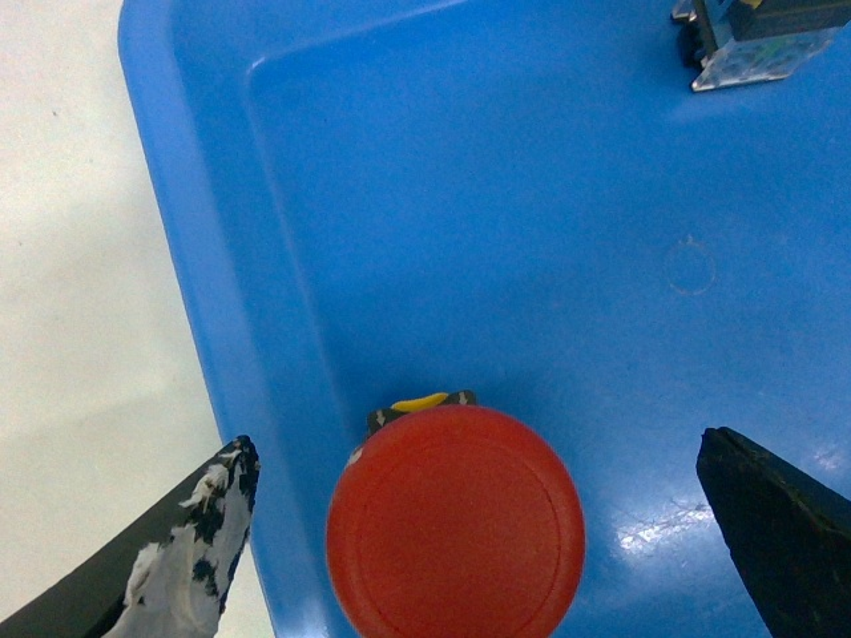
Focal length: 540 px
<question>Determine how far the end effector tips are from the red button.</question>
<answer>2.4 centimeters</answer>
